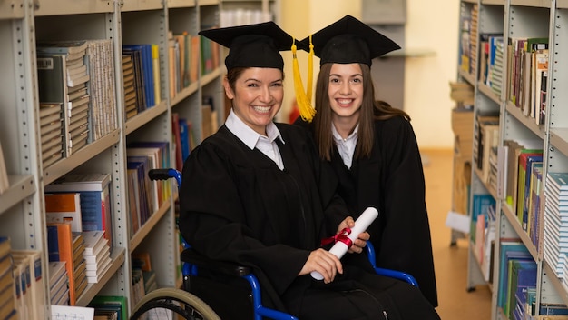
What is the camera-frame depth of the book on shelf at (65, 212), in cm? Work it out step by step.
Edges: (73, 192), (73, 232)
Real size across the view ≈ 12.6 cm
Size in pixels = 232 - 192 = 40 px
Focal length ≈ 800 px
Depth = focal length * real size / size in pixels = 800 * 12.6 / 40 = 252.0 cm
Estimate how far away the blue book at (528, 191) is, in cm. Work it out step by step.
Edges: (531, 155), (527, 230)
Real size across the view ≈ 29.9 cm
Size in pixels = sqrt((531 - 527)^2 + (230 - 155)^2) = 75 px
Depth = focal length * real size / size in pixels = 800 * 29.9 / 75 = 318.9 cm
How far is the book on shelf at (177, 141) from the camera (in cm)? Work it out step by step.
Edges: (174, 112), (179, 170)
Real size across the view ≈ 32.0 cm
Size in pixels = sqrt((179 - 174)^2 + (170 - 112)^2) = 58 px
Depth = focal length * real size / size in pixels = 800 * 32.0 / 58 = 441.4 cm
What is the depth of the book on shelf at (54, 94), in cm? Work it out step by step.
Edges: (61, 54), (64, 156)
Real size across the view ≈ 29.9 cm
Size in pixels = sqrt((64 - 61)^2 + (156 - 54)^2) = 102 px
Depth = focal length * real size / size in pixels = 800 * 29.9 / 102 = 234.5 cm
